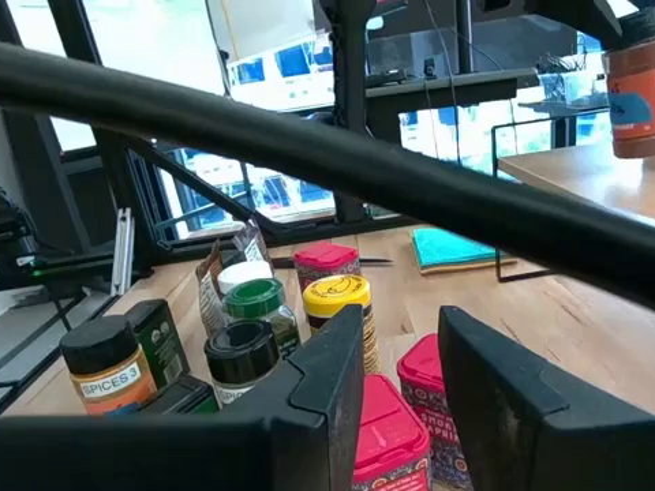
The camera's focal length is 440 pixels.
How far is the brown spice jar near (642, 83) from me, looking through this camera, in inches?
Maybe 12 inches.
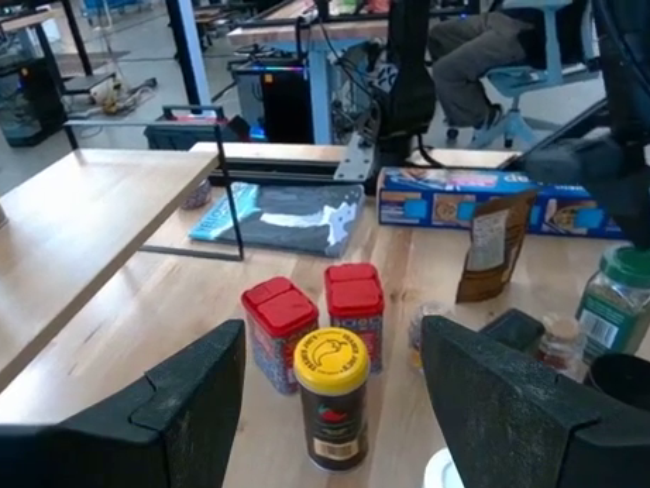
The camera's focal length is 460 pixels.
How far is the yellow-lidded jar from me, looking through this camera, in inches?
Maybe 11 inches.
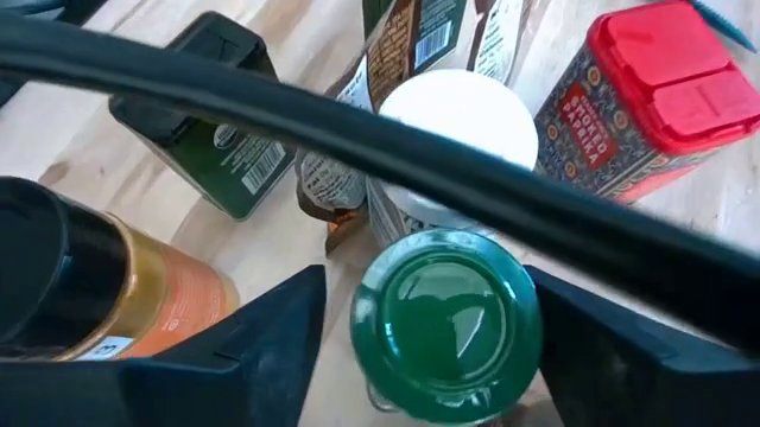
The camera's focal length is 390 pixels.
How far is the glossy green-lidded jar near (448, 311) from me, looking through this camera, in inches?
Maybe 3 inches.
